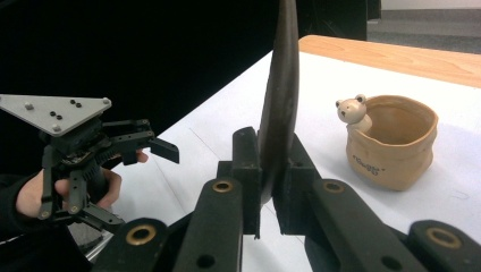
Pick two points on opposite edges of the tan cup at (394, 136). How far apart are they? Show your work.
Actual span ~ 9.4 cm
Endpoints: (372, 181), (413, 100)
Span in pixels = sqrt((413 - 372)**2 + (181 - 100)**2) = 91 px
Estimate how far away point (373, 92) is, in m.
0.386
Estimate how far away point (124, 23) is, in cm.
81.7
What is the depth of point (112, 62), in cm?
83.4
